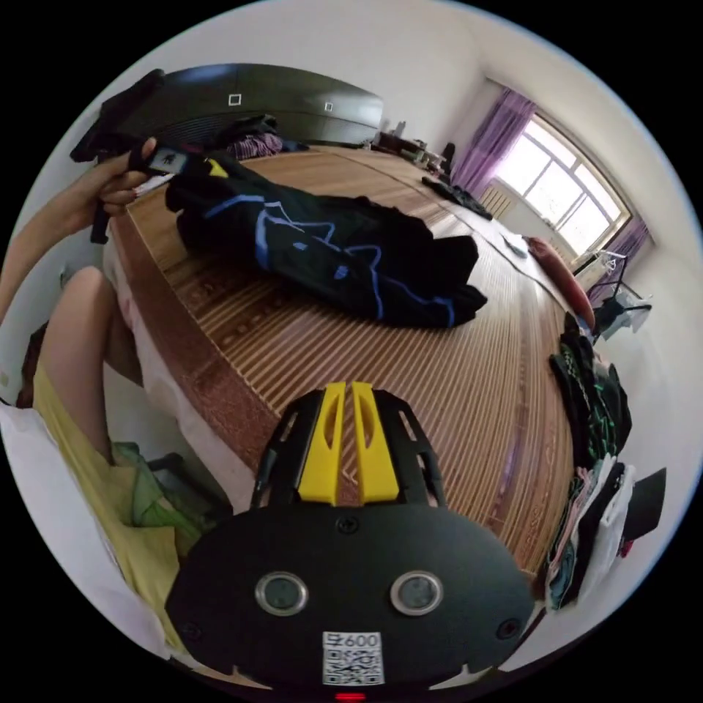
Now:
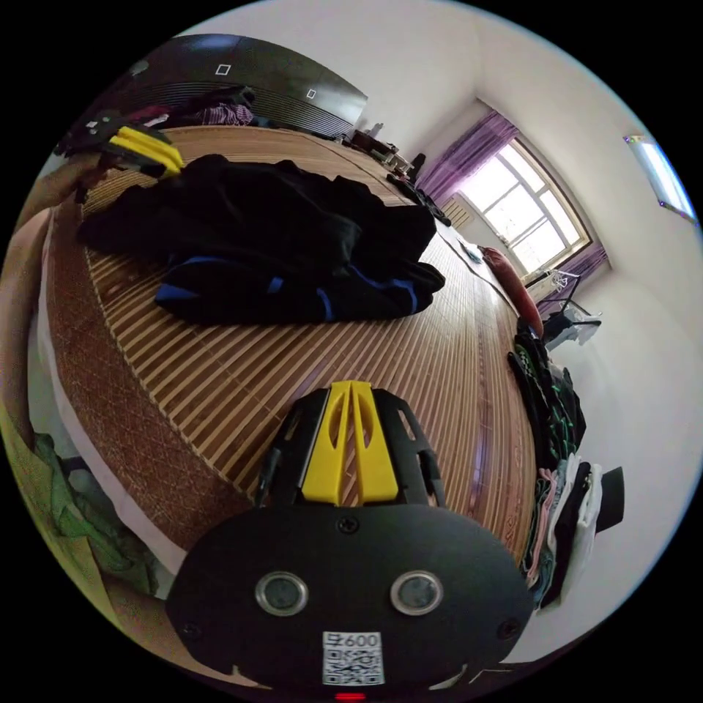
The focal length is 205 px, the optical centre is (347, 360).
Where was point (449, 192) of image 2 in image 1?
[486, 178]
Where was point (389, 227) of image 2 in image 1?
[431, 257]
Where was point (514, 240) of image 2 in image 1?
[559, 221]
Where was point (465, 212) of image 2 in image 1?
[505, 198]
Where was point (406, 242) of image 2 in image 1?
[447, 269]
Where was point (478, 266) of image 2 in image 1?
[523, 262]
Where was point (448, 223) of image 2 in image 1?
[489, 217]
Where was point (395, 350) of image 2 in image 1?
[440, 366]
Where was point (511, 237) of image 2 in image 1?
[556, 219]
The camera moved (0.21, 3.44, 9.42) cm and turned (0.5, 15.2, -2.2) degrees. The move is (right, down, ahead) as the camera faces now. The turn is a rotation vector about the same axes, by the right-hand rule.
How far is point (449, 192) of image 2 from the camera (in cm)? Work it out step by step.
In image 1: (486, 178)
Lens distortion: too large to triangulate
Depth: about 319.9 cm
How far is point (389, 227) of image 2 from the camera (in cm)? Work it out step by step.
In image 1: (431, 257)
Lens distortion: too large to triangulate
Depth: about 32.9 cm
